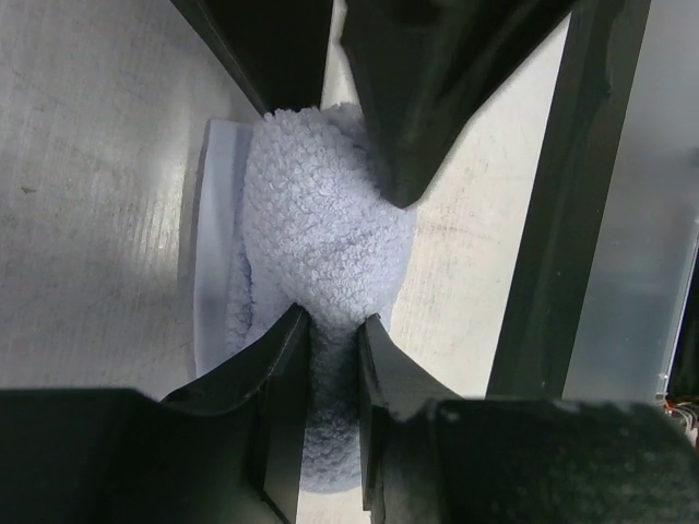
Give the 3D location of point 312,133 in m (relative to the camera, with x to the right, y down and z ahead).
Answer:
(-0.010, -0.037, 0.120)

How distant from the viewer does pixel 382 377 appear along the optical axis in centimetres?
8.4

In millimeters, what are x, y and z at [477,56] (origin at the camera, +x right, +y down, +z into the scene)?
(26, -41, 84)

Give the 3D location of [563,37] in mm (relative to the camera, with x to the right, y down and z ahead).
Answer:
(146, -155, 287)

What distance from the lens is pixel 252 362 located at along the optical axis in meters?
0.092

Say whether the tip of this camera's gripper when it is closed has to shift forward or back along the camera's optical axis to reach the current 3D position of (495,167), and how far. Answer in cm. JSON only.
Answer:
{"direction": "forward", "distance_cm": 10.7}

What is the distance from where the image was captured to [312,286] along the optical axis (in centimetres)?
12.6

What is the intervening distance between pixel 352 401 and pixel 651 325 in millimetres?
633

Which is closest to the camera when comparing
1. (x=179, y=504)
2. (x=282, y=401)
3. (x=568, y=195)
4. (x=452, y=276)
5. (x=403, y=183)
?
(x=179, y=504)

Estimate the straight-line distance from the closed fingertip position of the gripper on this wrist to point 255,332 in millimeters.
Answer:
28

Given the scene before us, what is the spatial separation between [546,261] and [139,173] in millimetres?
287

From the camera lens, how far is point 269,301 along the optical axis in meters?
0.143

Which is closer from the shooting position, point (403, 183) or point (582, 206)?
point (403, 183)

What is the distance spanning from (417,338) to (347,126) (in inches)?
5.58

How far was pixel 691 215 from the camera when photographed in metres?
0.612

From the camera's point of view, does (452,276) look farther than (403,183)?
Yes

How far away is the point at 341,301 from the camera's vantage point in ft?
0.411

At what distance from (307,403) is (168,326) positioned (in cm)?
6.7

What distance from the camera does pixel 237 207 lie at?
152 millimetres

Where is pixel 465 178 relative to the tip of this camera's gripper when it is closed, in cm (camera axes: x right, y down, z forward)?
(7.1, -6.7, 9.0)

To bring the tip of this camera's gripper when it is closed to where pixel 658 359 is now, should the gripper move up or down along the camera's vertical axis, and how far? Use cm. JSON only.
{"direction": "down", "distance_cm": 11.6}

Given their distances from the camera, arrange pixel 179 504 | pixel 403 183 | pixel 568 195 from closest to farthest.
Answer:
pixel 179 504 < pixel 403 183 < pixel 568 195

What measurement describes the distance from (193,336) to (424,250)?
0.410 ft

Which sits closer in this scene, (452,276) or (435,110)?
(435,110)

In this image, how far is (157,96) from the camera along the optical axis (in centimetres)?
13.0

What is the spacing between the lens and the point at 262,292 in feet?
0.467

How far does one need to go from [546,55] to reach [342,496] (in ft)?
0.956
